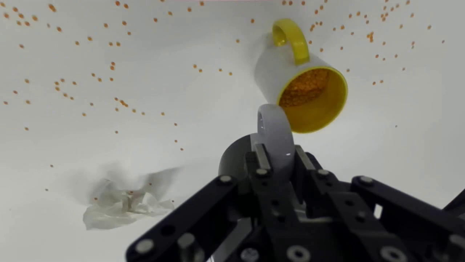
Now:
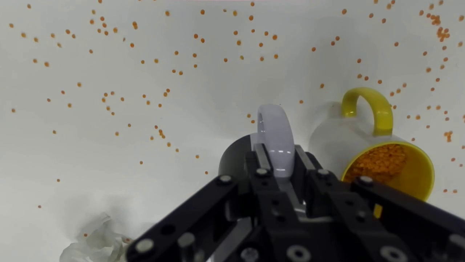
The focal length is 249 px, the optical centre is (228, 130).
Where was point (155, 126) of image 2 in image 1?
[116, 99]
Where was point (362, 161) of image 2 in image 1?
[294, 84]
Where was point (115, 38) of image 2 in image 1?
[40, 28]
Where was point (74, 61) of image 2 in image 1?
[11, 61]
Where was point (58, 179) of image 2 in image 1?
[51, 165]
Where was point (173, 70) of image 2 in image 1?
[111, 44]
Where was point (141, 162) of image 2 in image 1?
[116, 131]
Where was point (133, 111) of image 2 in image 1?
[89, 91]
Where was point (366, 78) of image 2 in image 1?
[290, 3]
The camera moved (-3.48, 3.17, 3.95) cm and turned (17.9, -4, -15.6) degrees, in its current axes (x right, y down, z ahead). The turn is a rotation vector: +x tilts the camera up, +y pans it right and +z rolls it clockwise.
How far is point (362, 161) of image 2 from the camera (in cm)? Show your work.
In image 1: (294, 84)
Lens distortion: small
With the camera's turn undone = (294, 84) rotated by (-17.9, 4, 15.6) degrees = (313, 184)
Parallax in x = 313 − 362 = -49 px
Pixels from centre = 313 − 228 = 85 px
Depth = (focal length × move right − pixels from centre × move ahead) ÷ parallax = (249 × (-3.48) − 85 × 3.95) ÷ (-49) = (-866.52 − 335.75) ÷ (-49) = -1202.27 ÷ (-49) = 24.5 cm
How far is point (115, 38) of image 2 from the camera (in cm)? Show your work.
In image 1: (40, 28)
Lens distortion: small
With the camera's turn undone = (40, 28) rotated by (-17.9, 4, 15.6) degrees = (101, 75)
Parallax in y = 75 − 38 = 37 px
Pixels from centre = 75 − 130 = -55 px
Depth = (focal length × move down − pixels from centre × move ahead) ÷ parallax = (249 × 3.17 − (-55) × 3.95) ÷ 37 = (789.33 − (-217.25)) ÷ 37 = 1006.58 ÷ 37 = 27.2 cm
